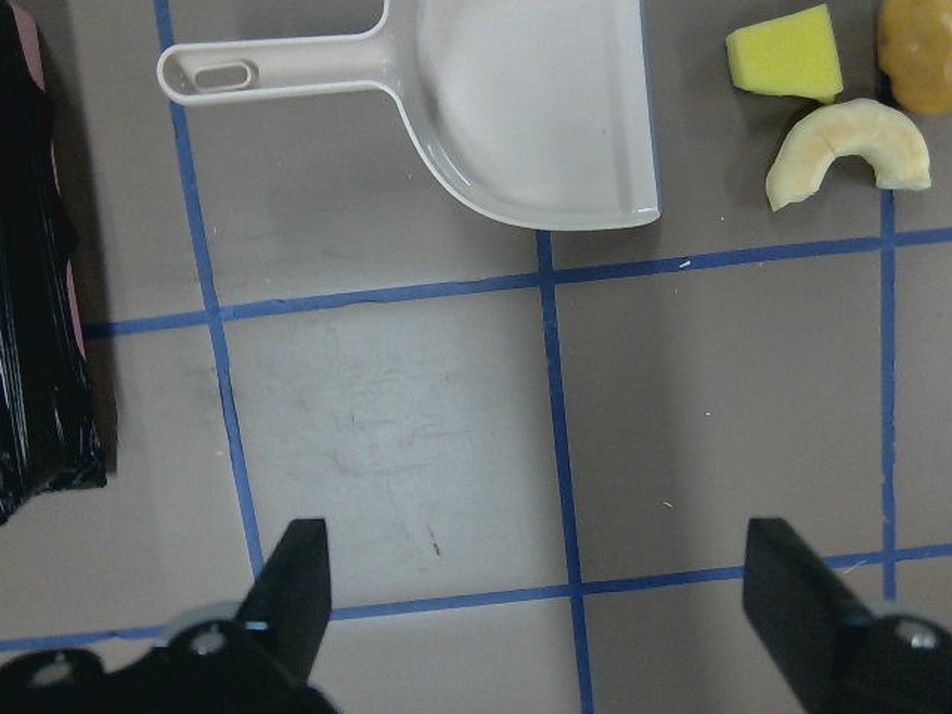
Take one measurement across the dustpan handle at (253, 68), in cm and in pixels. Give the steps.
Real size: about 12.8 cm
Edge pixels: (157, 80), (392, 53)
Size in pixels = sqrt((392 - 157)^2 + (80 - 53)^2) = 237 px
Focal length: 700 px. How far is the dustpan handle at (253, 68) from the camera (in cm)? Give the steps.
Depth = focal length * real size / size in pixels = 700 * 12.8 / 237 = 37.8 cm
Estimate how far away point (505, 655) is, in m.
0.54
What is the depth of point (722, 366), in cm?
49.7
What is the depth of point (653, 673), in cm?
53.9
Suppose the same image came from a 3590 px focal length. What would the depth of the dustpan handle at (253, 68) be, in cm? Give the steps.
Depth = focal length * real size / size in pixels = 3590 * 12.8 / 237 = 193.9 cm
